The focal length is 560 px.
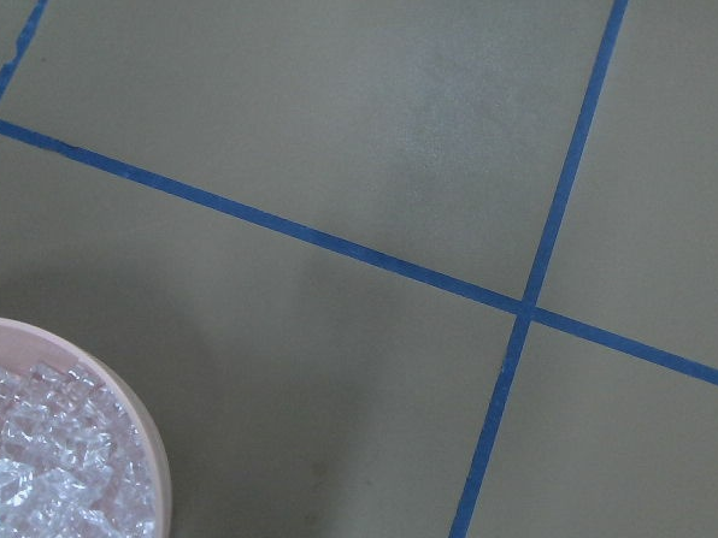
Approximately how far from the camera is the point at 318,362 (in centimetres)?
36.6

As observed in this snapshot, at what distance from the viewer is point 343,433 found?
358 millimetres

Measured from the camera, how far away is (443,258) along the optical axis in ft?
1.242

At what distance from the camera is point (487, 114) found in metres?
0.398

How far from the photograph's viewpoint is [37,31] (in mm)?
408

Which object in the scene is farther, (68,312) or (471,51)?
(471,51)

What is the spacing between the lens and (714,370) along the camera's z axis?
365 mm

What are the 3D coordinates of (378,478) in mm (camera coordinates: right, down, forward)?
(13, 133, 353)

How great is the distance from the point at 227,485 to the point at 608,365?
259 mm

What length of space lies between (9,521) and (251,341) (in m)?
0.162

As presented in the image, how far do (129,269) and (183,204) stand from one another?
0.056 meters

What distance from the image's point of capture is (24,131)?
393 millimetres

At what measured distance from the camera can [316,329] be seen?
1.212 feet

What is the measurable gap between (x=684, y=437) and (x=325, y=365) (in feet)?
0.781

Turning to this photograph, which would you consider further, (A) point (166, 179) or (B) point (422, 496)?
(A) point (166, 179)

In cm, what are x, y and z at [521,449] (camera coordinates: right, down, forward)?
(10.4, 11.6, 35.6)

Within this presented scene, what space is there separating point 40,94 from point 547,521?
0.449m

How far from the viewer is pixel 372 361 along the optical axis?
1.201ft

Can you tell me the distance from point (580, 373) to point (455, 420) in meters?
0.088

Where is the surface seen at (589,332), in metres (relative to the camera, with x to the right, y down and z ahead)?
(0.154, 0.043, 0.370)

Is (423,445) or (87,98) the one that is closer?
(423,445)
